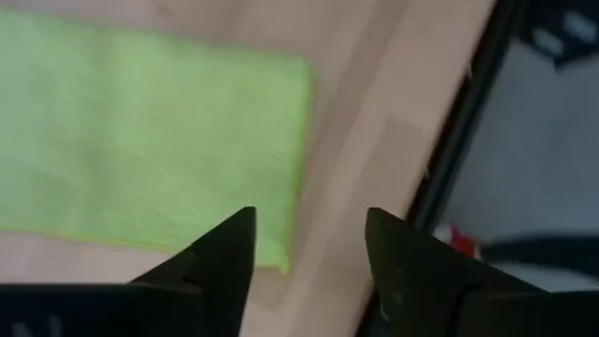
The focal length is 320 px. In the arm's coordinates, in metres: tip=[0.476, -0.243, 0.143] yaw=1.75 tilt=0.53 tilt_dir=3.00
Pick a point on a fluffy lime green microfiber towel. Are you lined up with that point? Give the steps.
Fluffy lime green microfiber towel: at (133, 127)
Where the gripper would land: (263, 222)
Gap right in the picture ≈ -0.099 m
Gap up in the picture ≈ 0.070 m
Picture right, in the arm's axes = (cos(yaw), sin(yaw)) = (cos(1.75), sin(1.75)) = (-0.178, 0.984)
Picture up, in the arm's axes = (-sin(yaw), cos(yaw)) = (-0.984, -0.178)
Move = gap right * picture right + gap up * picture up = -0.099 * (-0.178, 0.984) + 0.070 * (-0.984, -0.178) = (-0.051, -0.110) m
Goal = tip + move = (0.476, -0.243) + (-0.051, -0.110) = (0.425, -0.353) m
Distance to move = sqrt((-0.051)^2 + (-0.110)^2) = 0.121 m
Lined up (within 0.02 m)? 0.121 >= 0.02, so no
